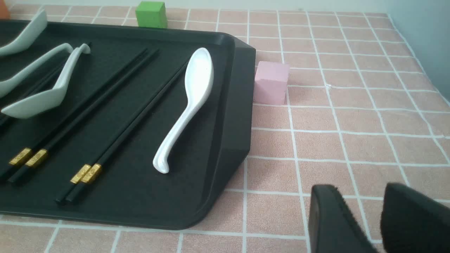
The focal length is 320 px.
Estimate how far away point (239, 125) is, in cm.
30.0
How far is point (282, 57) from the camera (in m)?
0.445
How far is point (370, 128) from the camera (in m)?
0.345
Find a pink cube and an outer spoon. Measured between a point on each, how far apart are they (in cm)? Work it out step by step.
Pink cube: pixel (270, 82), depth ~ 35.1 cm
Outer spoon: pixel (191, 102), depth ~ 34.4 cm
Difference across the image ~ 8.9 cm
Depth difference = 35.1 - 34.4 = 0.7 cm
Total distance = sqrt(difference across the image**2 + depth difference**2) = sqrt(8.9**2 + 0.7**2) = 8.9 cm
